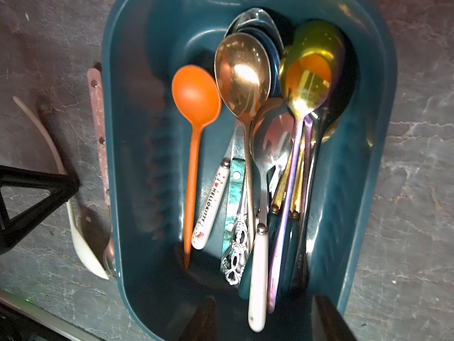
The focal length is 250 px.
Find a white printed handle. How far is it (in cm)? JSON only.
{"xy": [204, 224], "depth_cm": 22.7}
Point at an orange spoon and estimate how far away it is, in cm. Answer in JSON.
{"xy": [194, 90], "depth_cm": 19.1}
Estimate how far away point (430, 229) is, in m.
0.21
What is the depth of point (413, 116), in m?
0.19
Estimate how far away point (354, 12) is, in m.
0.12
